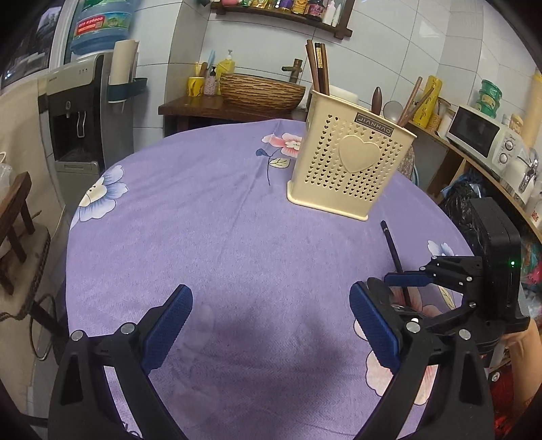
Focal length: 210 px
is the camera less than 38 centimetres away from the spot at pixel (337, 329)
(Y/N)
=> Y
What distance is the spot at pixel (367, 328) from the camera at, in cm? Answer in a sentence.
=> In camera coordinates, the spot at pixel (367, 328) has a depth of 8.4 centimetres.
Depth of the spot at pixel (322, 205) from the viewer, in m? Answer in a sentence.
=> The depth of the spot at pixel (322, 205) is 0.295 metres.
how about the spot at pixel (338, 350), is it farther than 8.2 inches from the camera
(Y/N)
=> N
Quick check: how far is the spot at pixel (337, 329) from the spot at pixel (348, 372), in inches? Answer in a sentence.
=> The real-world distance between the spot at pixel (337, 329) and the spot at pixel (348, 372) is approximately 1.7 inches.
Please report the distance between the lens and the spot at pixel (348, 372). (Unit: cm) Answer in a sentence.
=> The estimated depth of the spot at pixel (348, 372) from the camera is 13.4 centimetres.
